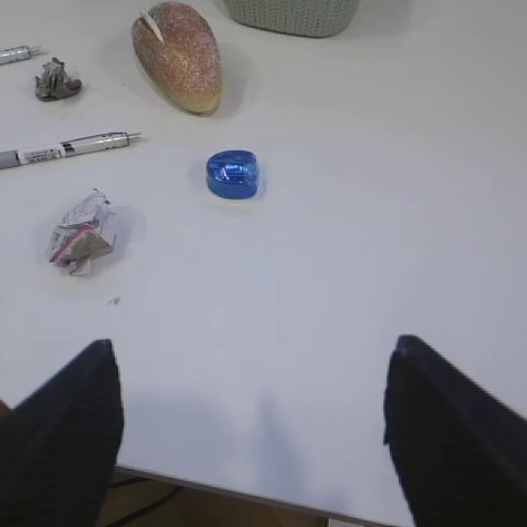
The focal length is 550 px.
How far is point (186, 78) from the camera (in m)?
0.44
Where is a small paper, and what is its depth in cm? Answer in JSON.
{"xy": [84, 236], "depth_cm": 35.6}
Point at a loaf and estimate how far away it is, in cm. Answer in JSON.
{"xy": [173, 39], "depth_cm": 44.0}
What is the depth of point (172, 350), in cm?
34.3
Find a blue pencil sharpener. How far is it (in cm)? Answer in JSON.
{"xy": [233, 169], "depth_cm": 40.5}
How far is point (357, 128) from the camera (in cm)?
46.4
